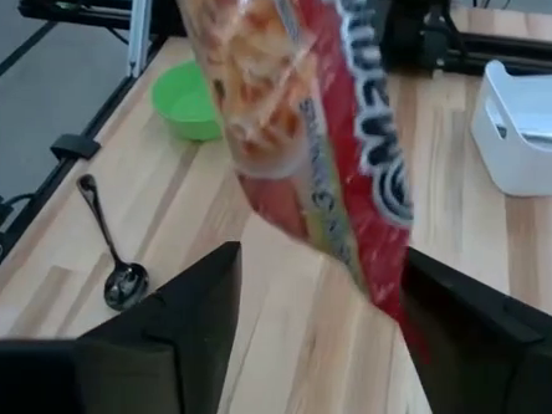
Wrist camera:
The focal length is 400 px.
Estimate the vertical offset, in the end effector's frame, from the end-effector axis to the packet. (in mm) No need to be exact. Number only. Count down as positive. -60
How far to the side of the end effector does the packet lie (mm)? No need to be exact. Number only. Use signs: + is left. 11
